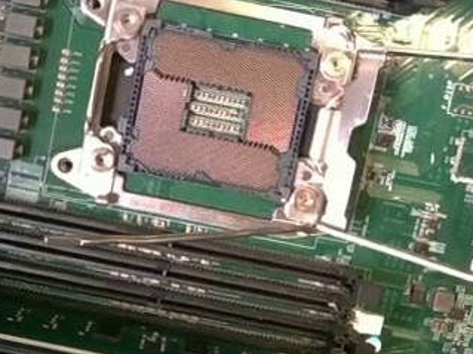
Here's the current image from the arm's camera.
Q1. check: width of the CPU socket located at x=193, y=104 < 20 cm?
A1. yep

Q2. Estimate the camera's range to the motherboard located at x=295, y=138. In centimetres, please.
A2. 19.7 cm

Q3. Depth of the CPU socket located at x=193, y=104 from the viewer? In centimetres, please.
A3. 19.8 cm

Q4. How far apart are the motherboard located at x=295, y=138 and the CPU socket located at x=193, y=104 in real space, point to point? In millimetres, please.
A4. 36 mm

